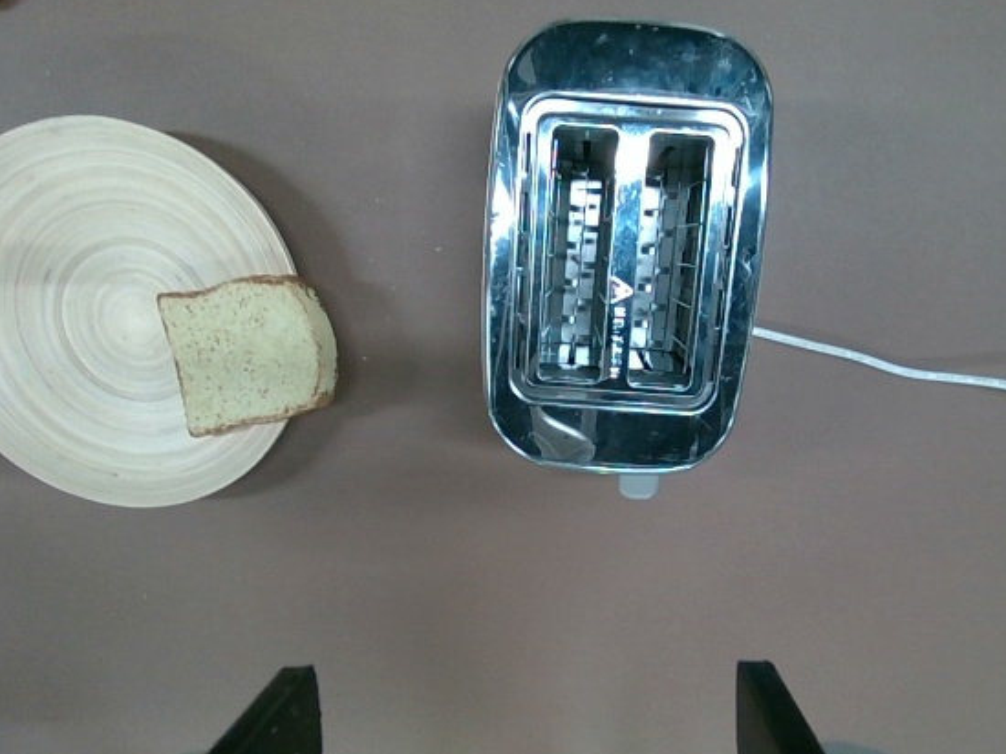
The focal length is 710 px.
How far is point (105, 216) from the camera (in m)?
0.548
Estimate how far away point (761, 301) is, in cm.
57.4
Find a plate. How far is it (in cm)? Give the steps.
Position in the image: (108, 215)
Edges: (139, 127), (139, 506)
Size in pixels = 506 - 127 = 379 px
Actual size ≈ 29.7 cm
Depth = focal length · actual size / size in pixels = 710 · 29.7 / 379 = 55.6 cm
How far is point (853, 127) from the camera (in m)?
0.543
